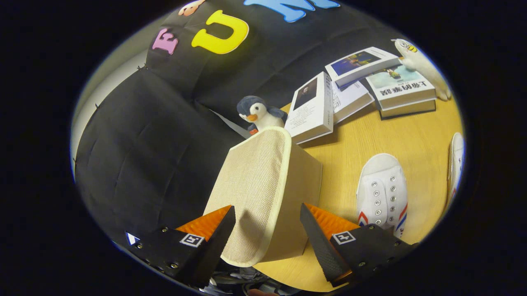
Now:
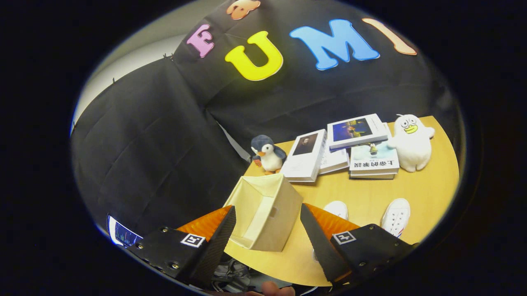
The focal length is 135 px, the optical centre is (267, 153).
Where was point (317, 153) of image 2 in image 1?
[322, 94]
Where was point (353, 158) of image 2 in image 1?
[374, 86]
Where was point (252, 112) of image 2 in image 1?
[239, 85]
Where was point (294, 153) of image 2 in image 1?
[296, 106]
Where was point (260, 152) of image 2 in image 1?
[249, 116]
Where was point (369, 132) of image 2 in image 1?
[377, 58]
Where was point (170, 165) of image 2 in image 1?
[171, 165]
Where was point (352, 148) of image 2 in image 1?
[367, 78]
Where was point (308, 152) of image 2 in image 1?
[311, 99]
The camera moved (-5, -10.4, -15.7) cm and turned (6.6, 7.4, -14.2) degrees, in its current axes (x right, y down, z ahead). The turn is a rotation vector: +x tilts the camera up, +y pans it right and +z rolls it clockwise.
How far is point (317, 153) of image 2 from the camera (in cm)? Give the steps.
Match in image 1: (322, 94)
Lens distortion: too large to triangulate
Estimated depth ≈ 50.0 cm
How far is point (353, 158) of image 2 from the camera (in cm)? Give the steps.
Match in image 1: (374, 86)
Lens distortion: too large to triangulate
Estimated depth ≈ 39.5 cm
